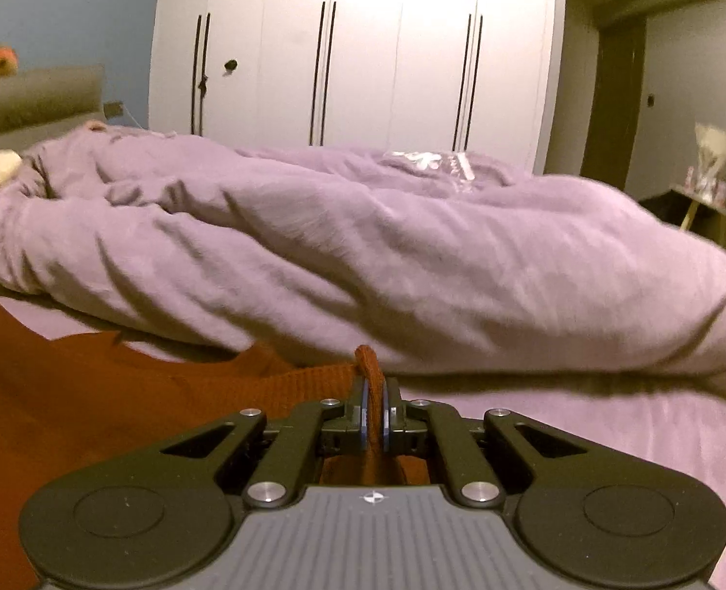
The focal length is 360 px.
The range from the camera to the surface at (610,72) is 89.3 in.
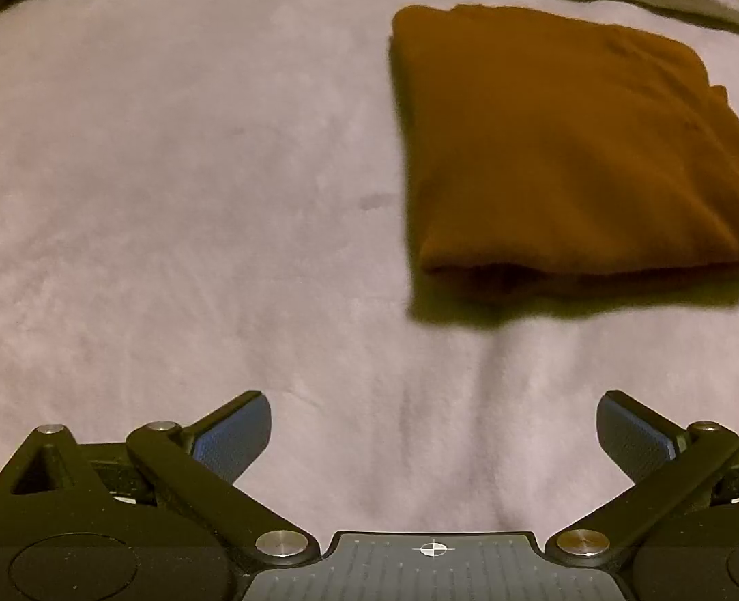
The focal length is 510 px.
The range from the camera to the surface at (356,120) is 13.4 in.
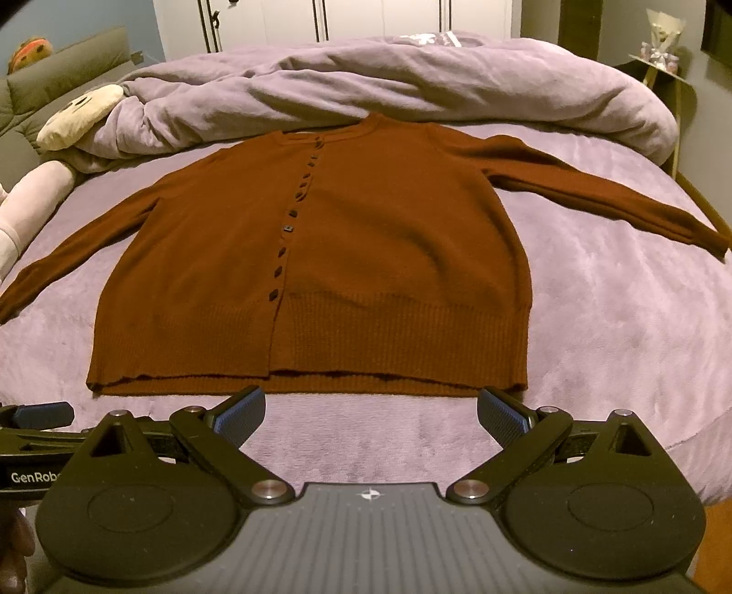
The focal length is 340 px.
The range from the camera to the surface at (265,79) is 22.5 in.
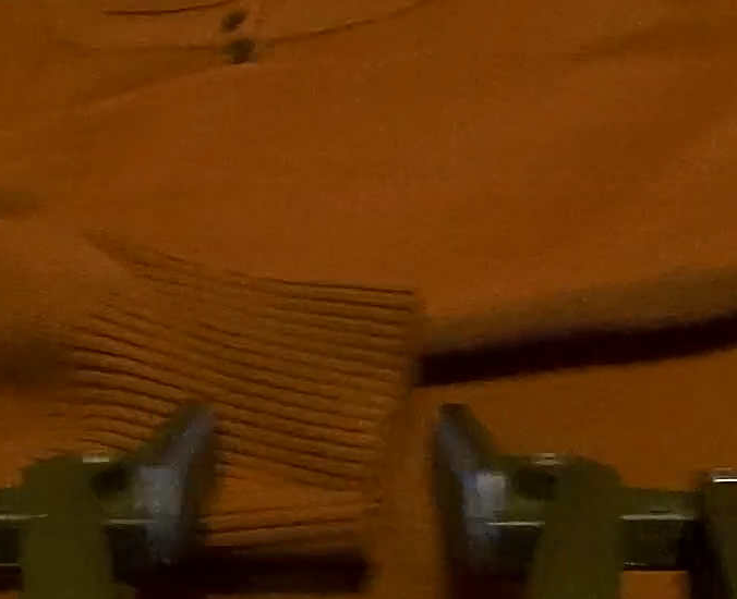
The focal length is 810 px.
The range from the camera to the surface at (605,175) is 8.7 in.
